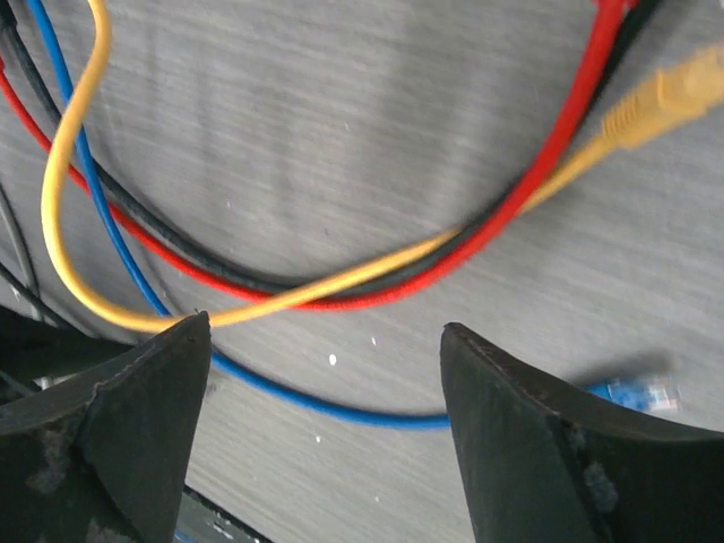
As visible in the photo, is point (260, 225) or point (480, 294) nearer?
point (480, 294)

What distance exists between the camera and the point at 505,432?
0.308 ft

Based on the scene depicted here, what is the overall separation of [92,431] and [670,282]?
0.186 metres

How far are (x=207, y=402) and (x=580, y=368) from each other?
0.228 metres

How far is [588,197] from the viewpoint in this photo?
17.8 cm

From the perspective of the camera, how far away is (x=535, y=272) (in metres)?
0.197

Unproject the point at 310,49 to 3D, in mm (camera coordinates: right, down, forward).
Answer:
(-21, -89, 195)

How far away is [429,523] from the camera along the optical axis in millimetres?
281

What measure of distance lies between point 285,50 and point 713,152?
0.156m

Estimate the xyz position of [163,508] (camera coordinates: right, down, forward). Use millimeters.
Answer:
(-46, 54, 108)

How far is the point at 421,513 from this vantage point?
0.280 m

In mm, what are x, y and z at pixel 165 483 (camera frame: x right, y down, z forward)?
(-45, 49, 109)

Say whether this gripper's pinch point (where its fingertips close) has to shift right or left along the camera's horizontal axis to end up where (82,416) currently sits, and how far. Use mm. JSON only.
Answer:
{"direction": "left", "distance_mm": 31}

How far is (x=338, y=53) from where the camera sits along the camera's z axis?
0.191 metres

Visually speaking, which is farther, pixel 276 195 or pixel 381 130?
pixel 276 195

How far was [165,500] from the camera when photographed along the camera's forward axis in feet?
0.359

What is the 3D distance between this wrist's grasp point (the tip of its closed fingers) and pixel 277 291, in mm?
106

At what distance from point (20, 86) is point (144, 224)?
0.107m

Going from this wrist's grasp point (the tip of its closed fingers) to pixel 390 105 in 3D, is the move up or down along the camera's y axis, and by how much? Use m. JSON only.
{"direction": "up", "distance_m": 0.082}

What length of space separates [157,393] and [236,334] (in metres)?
0.178

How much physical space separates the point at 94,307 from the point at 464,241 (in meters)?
0.149

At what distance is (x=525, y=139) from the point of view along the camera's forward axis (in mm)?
178

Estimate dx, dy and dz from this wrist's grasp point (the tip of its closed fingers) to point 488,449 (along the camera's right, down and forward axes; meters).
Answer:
(0.039, 0.020, -0.045)

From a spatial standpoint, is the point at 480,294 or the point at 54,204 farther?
the point at 480,294

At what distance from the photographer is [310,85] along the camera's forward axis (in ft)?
0.659

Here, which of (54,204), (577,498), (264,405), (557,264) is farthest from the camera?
(264,405)

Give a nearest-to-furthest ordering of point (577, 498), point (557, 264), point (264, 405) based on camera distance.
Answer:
point (577, 498) → point (557, 264) → point (264, 405)
